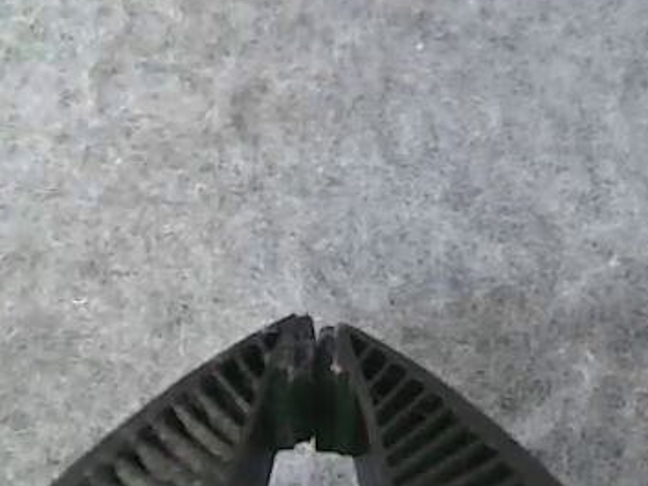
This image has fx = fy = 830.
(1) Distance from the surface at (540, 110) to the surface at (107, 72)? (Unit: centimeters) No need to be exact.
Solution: approx. 9 centimeters
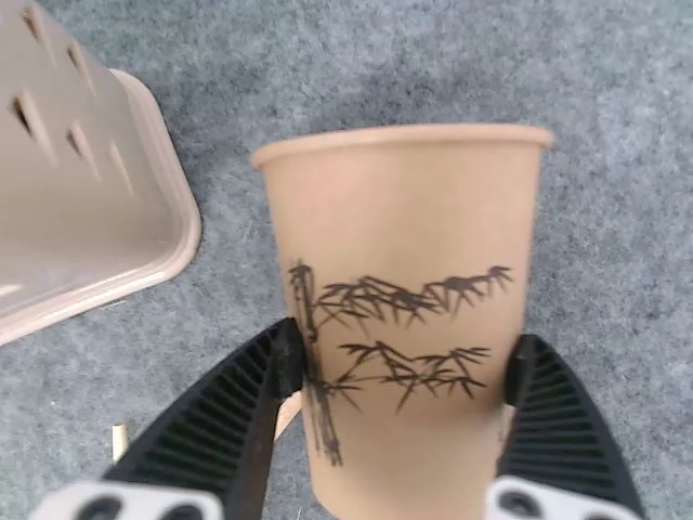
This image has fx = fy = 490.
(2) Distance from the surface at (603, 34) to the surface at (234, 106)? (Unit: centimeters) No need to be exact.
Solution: approx. 13 centimeters
